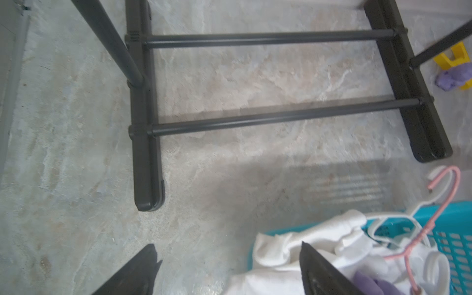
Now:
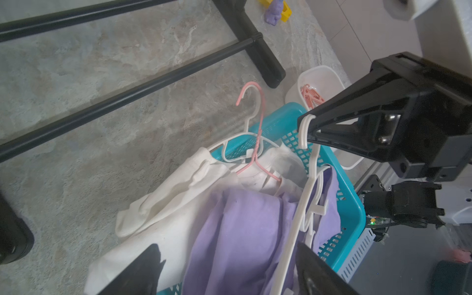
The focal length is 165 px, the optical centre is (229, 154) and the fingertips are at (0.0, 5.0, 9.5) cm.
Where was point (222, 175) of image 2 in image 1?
[369, 254]
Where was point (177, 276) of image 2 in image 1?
out of view
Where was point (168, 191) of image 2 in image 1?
[311, 240]
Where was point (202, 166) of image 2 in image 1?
[354, 233]
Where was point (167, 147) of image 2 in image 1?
[284, 176]
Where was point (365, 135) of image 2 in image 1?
out of view
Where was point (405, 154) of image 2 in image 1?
out of view
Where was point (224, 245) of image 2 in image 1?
out of view
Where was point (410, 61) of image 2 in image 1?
out of view
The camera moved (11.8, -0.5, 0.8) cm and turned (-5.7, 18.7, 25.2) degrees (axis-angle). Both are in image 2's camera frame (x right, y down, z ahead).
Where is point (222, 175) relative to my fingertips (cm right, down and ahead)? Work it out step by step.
Match in image 1: (369, 254)
Lens distortion: small
Corrected for the turn = (369, 254) rotated by (5.7, -18.7, -25.2) degrees = (311, 174)
Parallax in x = 311 - 222 = 89 px
Pixels from centre = 311 - 229 = 82 px
Depth = (focal length × move right - pixels from centre × move ahead) / parallax = (165 × 11.8 - 82 × 0.8) / 89 = (1947 - 65.6) / 89 = 1881.4 / 89 = 21.1 cm
Right of the camera ≈ -0.8 cm
Down from the camera ≈ 2.5 cm
From the fingertips = (right, down, depth) - fingertips = (-0.8, 2.5, 21.1) - (0.0, 5.0, 9.5) = (-0.8, -2.5, 11.6) cm
Between the fingers? no
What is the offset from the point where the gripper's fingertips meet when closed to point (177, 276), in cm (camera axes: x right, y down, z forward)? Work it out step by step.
Match in image 1: out of view, so can't triangulate
Depth ≈ 17.6 cm
Right of the camera ≈ -5.6 cm
Down from the camera ≈ 12.2 cm
From the fingertips = (right, down, depth) - fingertips = (-5.6, 12.2, 17.6) - (0.0, 5.0, 9.5) = (-5.6, 7.2, 8.1) cm
Between the fingers? no
